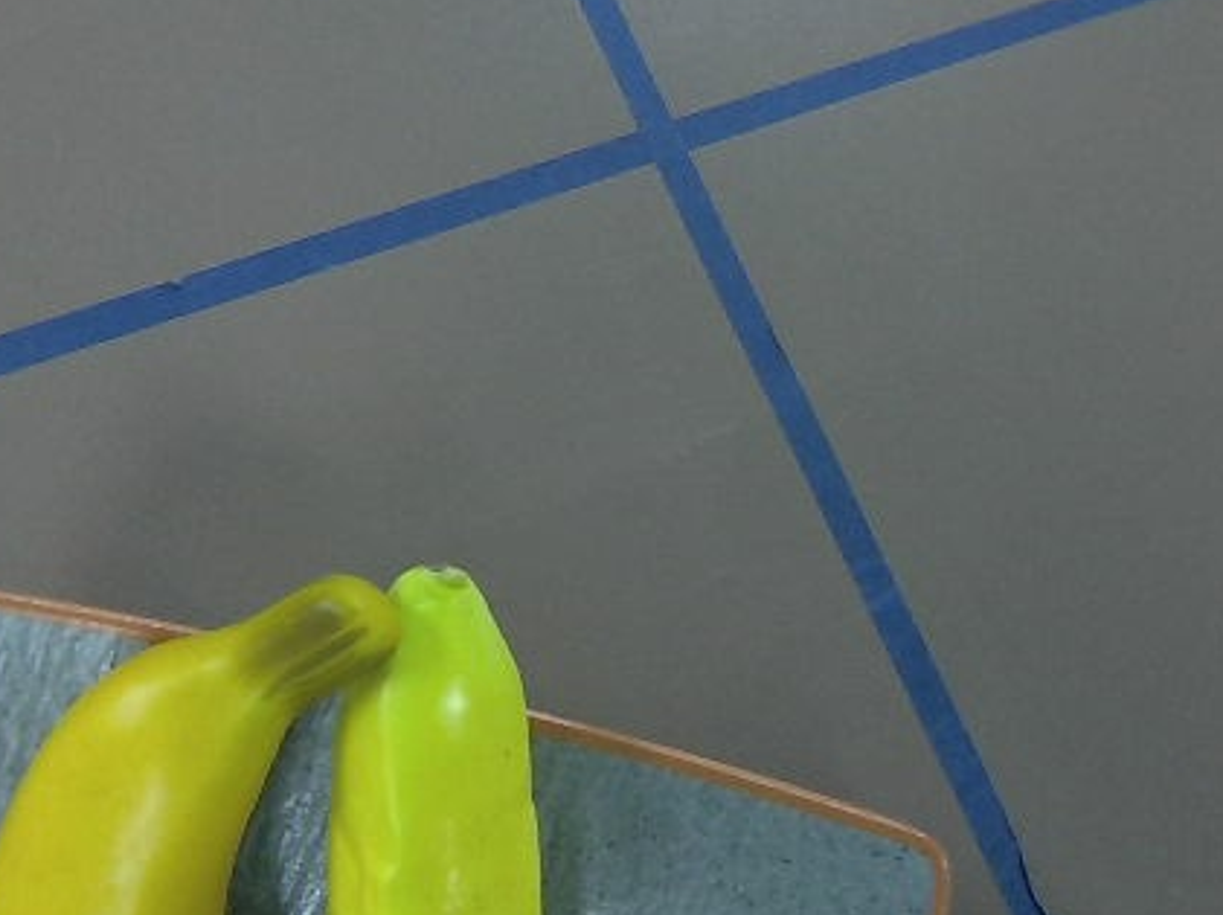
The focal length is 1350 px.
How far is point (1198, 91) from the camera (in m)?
0.408
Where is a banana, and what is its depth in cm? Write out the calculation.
Position in the image: (434, 846)
Edges: (330, 849), (537, 839)
Size in the image = √((537 - 330)² + (849 - 839)²) = 207 px
True size ≈ 3.6 cm
Depth = focal length × true size / size in the image = 1350 × 3.6 / 207 = 23.5 cm
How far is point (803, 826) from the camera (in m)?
0.266
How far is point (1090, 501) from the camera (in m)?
0.364
